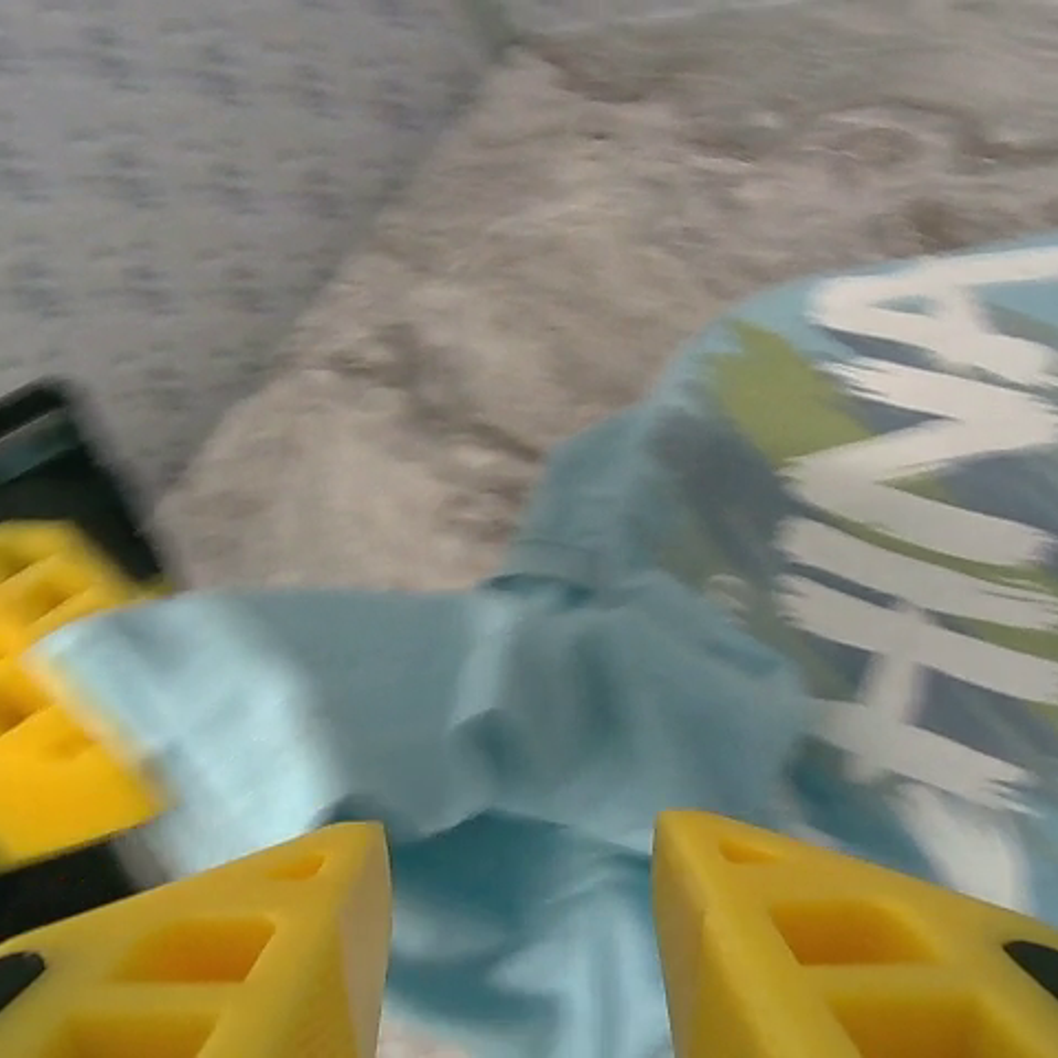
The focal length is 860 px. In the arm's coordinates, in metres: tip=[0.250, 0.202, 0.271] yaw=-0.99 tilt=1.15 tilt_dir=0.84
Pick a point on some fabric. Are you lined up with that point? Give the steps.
Fabric: at (867, 594)
Going straight down, the gripper lands at: (922, 1048)
Offset right in the image ~ 0.024 m (as if seen from straight overhead; perspective puts the point's pixel left of the landing spot)
Offset up in the image ~ 0.160 m
Image right, in the arm's axes = (cos(yaw), sin(yaw)) = (cos(-0.99), sin(-0.99)) = (0.549, -0.836)
Image up, in the arm's axes = (-sin(yaw), cos(yaw)) = (0.836, 0.549)
Move = offset right * image right + offset up * image up = 0.024 * (0.549, -0.836) + 0.160 * (0.836, 0.549) = (0.147, 0.068) m
Goal = tip + move = (0.250, 0.202) + (0.147, 0.068) = (0.397, 0.270) m
Distance to move = sqrt(0.147**2 + 0.068**2) = 0.162 m
Lined up (within 0.02 m)? 0.162 >= 0.02, so no
